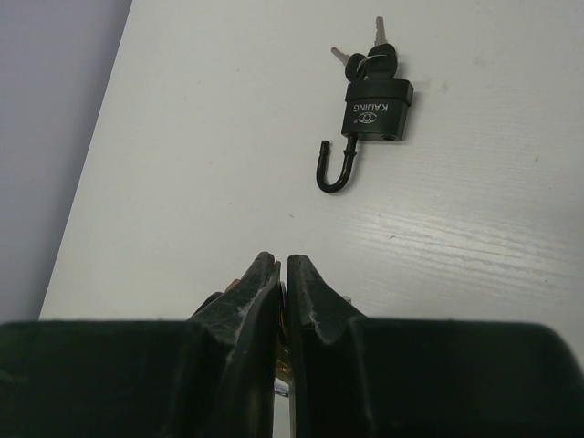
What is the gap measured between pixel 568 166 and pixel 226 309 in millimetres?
260

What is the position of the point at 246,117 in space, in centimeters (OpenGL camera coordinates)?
(-5.2, 12.0, -43.3)

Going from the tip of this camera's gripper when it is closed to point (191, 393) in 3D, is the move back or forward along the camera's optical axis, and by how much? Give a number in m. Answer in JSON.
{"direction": "back", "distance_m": 0.110}

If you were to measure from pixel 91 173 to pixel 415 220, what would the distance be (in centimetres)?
58.8

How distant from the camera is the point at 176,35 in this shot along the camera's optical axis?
1.862 feet

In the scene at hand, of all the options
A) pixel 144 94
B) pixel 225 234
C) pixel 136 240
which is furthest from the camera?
pixel 144 94

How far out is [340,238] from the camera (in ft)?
1.072

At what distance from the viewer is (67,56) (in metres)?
0.647

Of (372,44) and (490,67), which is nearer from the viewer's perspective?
(490,67)

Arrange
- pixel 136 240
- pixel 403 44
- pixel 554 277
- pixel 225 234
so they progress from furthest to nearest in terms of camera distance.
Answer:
pixel 136 240 > pixel 225 234 > pixel 403 44 > pixel 554 277

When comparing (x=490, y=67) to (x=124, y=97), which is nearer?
(x=490, y=67)

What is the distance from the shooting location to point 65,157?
0.673 meters

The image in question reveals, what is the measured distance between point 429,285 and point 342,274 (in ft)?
0.246

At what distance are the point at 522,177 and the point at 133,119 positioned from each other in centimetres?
56.2

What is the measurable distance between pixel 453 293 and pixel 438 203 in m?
0.070

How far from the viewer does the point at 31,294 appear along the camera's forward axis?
0.667 m

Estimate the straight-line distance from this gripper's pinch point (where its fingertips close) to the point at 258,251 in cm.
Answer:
23.5

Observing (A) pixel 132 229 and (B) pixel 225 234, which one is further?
(A) pixel 132 229

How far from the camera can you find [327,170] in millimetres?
350

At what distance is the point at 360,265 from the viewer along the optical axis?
0.310 m

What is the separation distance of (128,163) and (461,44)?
0.495 meters

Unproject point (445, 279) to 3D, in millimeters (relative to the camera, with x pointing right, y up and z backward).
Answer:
(118, -48, -269)

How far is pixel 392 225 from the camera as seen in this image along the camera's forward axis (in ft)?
0.987

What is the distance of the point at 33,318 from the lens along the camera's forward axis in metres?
0.677

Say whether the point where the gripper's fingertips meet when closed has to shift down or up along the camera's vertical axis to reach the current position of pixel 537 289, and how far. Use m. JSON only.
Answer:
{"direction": "down", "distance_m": 0.030}

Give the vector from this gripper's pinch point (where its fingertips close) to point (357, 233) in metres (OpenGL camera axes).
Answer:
(0.062, 0.004, -0.170)

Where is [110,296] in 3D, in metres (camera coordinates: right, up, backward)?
(-0.267, -0.119, -0.531)
